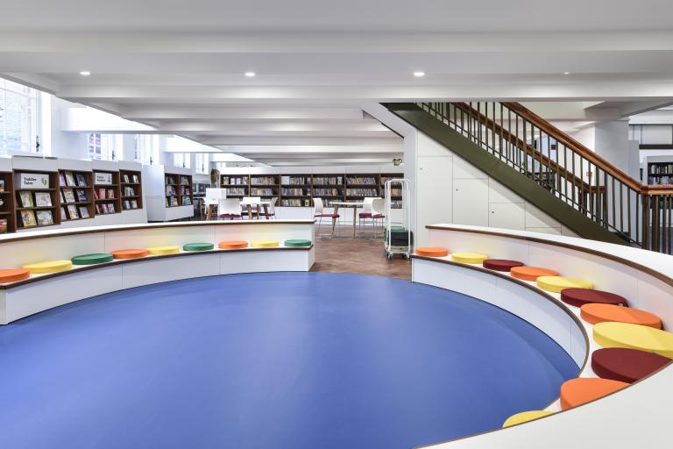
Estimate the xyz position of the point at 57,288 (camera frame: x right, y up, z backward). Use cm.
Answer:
(-310, -71, -482)

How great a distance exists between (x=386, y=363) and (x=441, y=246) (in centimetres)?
358

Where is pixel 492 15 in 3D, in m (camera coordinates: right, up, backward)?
(1.56, 2.09, -4.34)

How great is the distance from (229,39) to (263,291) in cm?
305

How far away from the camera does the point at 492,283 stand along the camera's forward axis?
5.00 meters

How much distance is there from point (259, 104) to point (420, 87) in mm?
3265

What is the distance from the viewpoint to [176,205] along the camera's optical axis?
650 inches

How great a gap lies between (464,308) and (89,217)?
9944 millimetres

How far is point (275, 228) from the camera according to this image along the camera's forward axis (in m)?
7.38

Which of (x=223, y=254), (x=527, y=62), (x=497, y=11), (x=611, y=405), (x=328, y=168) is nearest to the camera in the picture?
(x=611, y=405)

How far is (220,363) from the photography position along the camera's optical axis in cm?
321

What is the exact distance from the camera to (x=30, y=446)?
2137 millimetres

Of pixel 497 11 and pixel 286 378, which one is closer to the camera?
pixel 286 378

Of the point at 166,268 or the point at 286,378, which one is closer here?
the point at 286,378

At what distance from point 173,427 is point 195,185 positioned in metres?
20.9

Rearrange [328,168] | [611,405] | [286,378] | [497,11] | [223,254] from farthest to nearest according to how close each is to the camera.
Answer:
[328,168]
[223,254]
[497,11]
[286,378]
[611,405]

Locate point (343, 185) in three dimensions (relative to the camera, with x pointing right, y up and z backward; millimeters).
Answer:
(248, 1474, -16406)

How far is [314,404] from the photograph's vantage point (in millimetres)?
2592

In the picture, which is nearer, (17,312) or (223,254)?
(17,312)

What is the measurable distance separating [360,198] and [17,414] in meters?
14.3

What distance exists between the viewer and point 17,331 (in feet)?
13.1

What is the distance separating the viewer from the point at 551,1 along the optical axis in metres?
4.02

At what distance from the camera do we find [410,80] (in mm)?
6719
